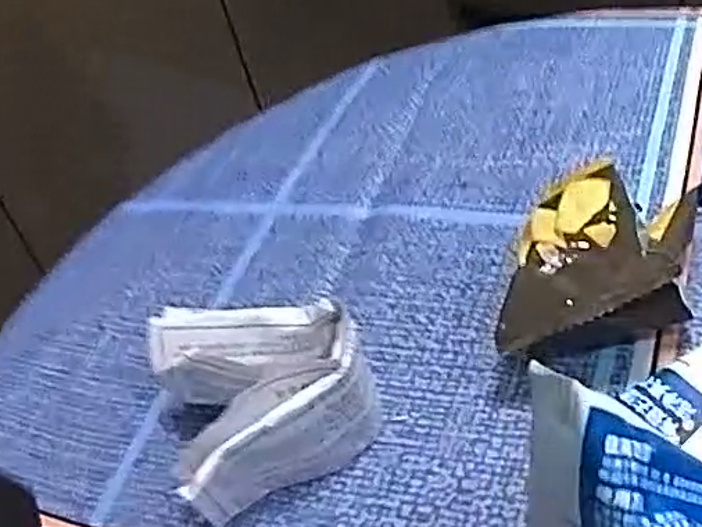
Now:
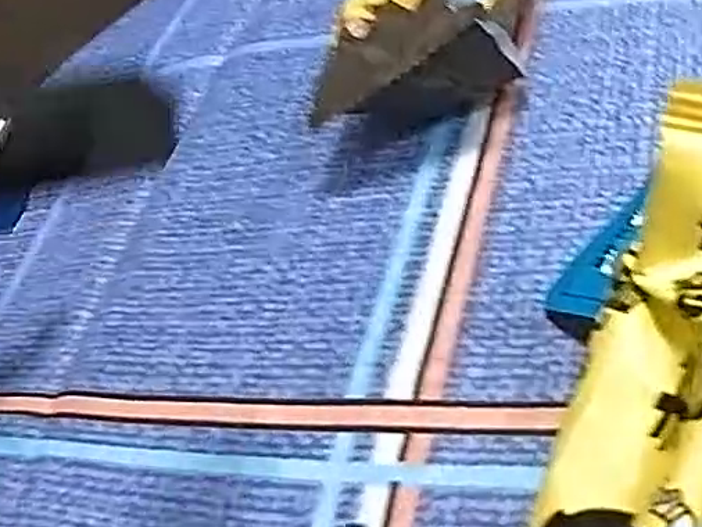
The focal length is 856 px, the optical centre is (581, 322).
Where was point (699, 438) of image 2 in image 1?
out of view
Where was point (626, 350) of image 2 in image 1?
out of view
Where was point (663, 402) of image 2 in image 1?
out of view
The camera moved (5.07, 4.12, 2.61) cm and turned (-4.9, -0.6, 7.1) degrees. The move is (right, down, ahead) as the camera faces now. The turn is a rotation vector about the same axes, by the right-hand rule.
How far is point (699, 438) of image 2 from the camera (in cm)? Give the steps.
In image 1: out of view, so can't triangulate
Depth ≈ 11.9 cm
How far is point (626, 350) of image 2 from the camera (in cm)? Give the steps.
In image 1: out of view, so can't triangulate
Depth ≈ 14.0 cm
